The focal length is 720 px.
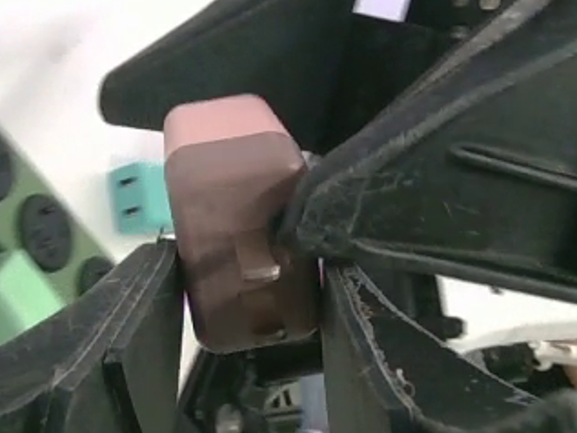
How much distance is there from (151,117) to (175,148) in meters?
0.070

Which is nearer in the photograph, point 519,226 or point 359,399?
point 359,399

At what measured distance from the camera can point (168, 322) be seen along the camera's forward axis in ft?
0.393

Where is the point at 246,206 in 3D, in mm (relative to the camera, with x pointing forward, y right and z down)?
(131, -8, -2)

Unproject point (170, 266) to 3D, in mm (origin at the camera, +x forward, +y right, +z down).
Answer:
(128, -21, 9)

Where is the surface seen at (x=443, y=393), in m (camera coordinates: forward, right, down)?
(0.075, 0.016, 0.018)

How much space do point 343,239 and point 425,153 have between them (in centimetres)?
2.3

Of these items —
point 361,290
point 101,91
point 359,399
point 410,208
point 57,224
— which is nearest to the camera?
point 359,399

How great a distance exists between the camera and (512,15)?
0.146 meters

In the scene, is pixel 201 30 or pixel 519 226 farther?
pixel 201 30

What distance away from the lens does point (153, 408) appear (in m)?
0.106

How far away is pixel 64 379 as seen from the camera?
3.09 inches

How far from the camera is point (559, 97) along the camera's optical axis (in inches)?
5.82

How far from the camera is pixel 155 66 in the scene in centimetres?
19.3

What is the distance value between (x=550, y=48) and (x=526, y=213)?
3.7 centimetres

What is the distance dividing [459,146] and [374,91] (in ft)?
0.291

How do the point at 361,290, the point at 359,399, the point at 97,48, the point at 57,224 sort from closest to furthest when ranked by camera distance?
1. the point at 359,399
2. the point at 361,290
3. the point at 57,224
4. the point at 97,48

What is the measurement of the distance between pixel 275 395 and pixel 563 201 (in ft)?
1.261

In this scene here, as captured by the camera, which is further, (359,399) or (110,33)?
(110,33)

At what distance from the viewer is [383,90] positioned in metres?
0.220

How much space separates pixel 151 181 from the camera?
1.395ft

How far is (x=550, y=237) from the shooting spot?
16.2 cm
